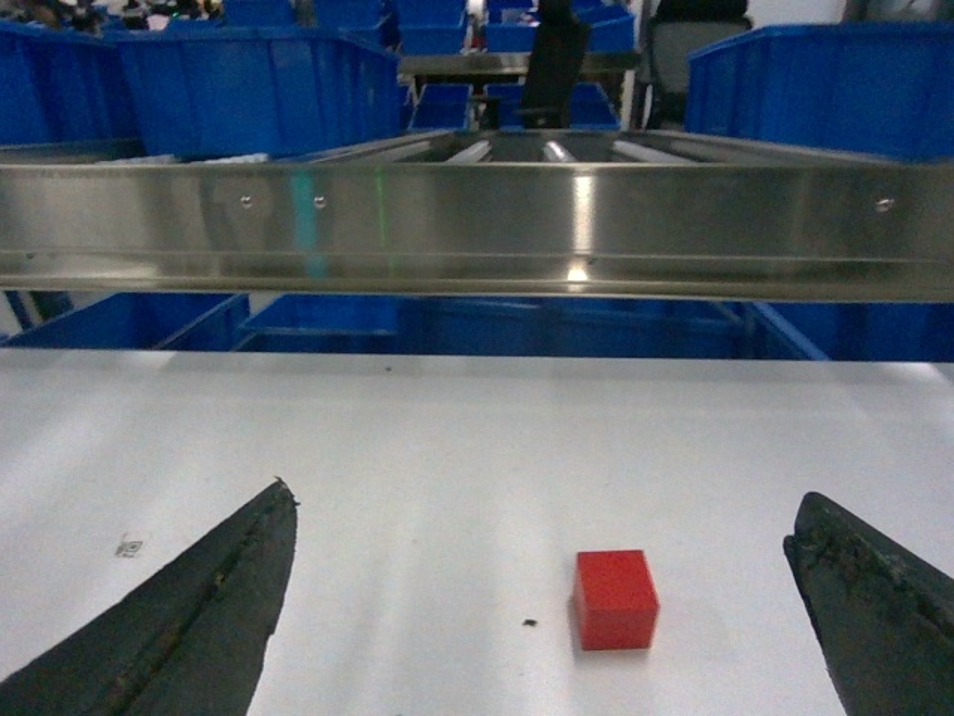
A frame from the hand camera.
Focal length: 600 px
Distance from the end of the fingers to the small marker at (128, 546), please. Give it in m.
0.361 meters

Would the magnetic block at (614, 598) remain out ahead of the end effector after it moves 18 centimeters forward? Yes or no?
No

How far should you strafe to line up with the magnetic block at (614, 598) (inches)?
Right by 1.9 inches

